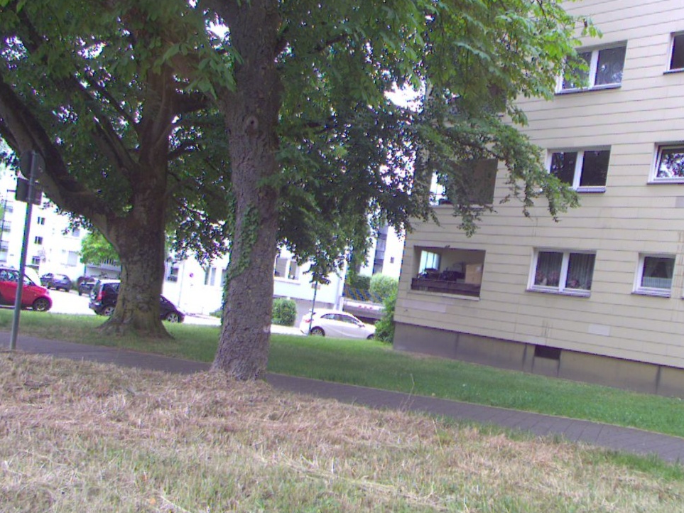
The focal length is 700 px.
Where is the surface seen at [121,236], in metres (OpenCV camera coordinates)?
(-4.77, -0.37, 15.96)

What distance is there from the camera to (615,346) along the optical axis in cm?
1688

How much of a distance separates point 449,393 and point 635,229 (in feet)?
26.7

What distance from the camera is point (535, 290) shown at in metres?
18.8

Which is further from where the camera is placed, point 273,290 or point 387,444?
point 273,290

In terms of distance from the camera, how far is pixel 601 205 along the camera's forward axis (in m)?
17.8

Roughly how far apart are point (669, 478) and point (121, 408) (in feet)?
16.8

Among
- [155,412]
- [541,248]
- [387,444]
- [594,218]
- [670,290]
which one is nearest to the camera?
[387,444]

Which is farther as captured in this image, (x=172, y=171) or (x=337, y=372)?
(x=172, y=171)

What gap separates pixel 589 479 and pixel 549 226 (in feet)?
45.8

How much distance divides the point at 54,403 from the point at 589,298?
46.5 feet

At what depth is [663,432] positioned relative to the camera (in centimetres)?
971

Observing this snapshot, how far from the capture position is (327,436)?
5955 millimetres

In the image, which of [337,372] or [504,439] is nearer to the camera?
[504,439]

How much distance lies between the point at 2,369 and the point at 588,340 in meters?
13.6

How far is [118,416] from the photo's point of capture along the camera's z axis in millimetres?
6139

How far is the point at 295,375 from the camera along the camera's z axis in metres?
12.5

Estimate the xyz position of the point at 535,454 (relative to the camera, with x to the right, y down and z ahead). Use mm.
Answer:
(1811, 1767, 6271)

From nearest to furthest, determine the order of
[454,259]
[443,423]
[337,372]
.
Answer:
[443,423] → [337,372] → [454,259]

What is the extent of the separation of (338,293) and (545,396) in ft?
117

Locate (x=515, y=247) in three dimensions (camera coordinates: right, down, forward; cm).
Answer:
(490, -24, 1954)

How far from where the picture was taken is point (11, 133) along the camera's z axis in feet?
53.4

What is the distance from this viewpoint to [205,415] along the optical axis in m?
6.57
